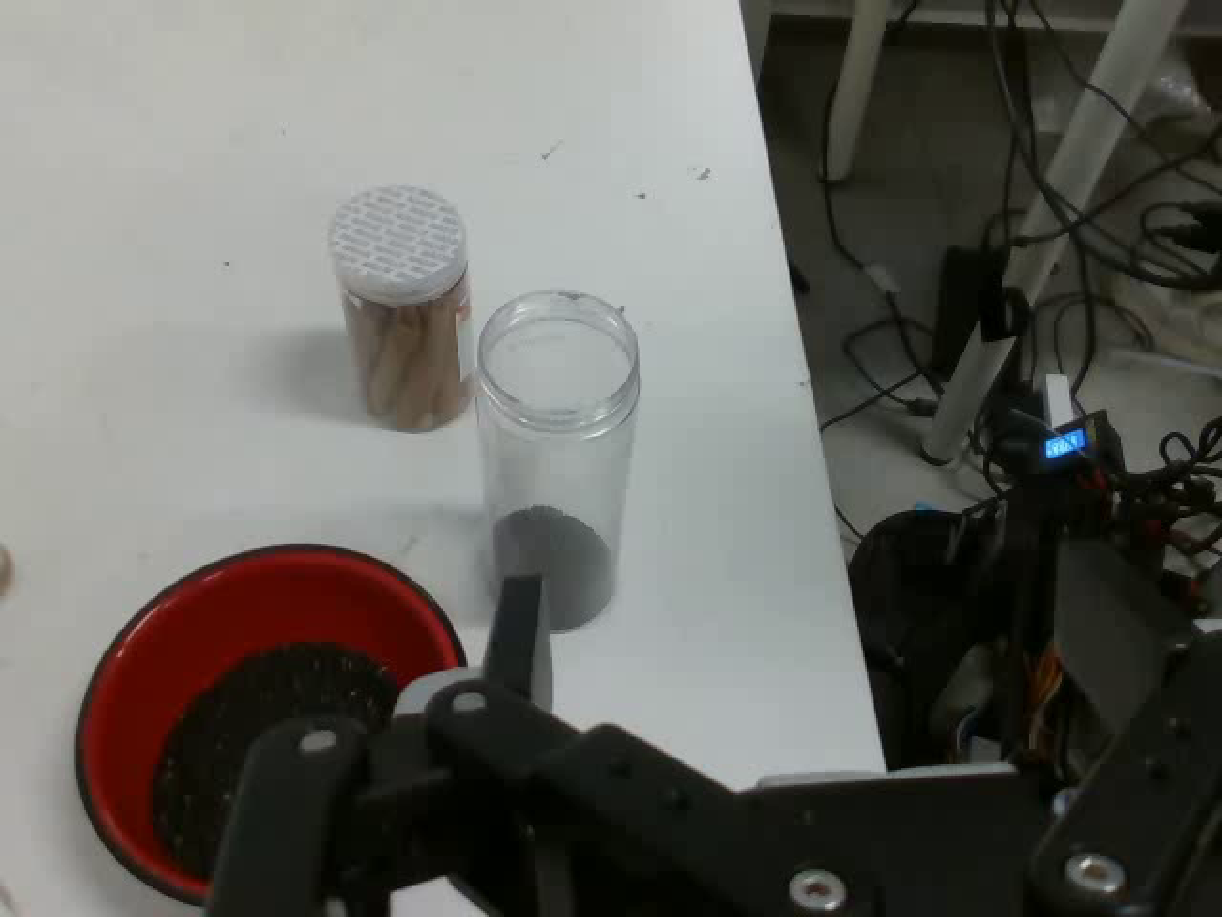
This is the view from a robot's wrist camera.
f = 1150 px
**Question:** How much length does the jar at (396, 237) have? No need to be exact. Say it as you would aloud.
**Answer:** Thirteen centimetres

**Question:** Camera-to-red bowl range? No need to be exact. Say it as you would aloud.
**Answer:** Fifty-two centimetres

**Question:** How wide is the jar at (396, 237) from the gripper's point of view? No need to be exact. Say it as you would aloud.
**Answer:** Six centimetres

